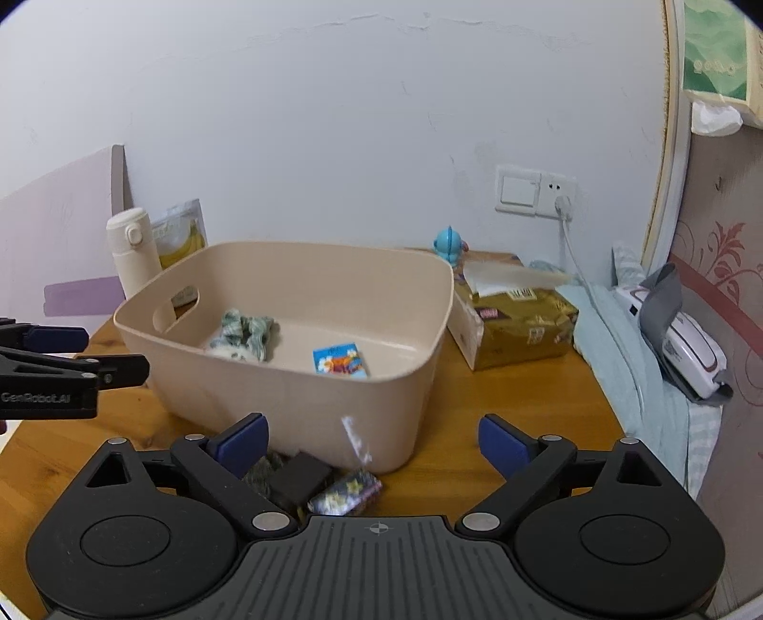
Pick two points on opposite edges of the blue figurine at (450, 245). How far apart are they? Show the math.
Real span ≈ 5.1 cm
Endpoints: (437, 235), (461, 254)
Apparent span = sqrt((461 - 437)^2 + (254 - 235)^2) = 31 px
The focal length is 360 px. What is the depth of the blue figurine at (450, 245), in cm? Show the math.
Distance from the camera = focal length * real span / apparent span = 360 * 5.1 / 31 = 59.2 cm
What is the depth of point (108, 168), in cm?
52.7
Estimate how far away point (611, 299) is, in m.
0.464
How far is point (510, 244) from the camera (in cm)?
66.4
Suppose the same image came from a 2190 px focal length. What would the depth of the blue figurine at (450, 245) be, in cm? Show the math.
Distance from the camera = focal length * real span / apparent span = 2190 * 5.1 / 31 = 360.3 cm
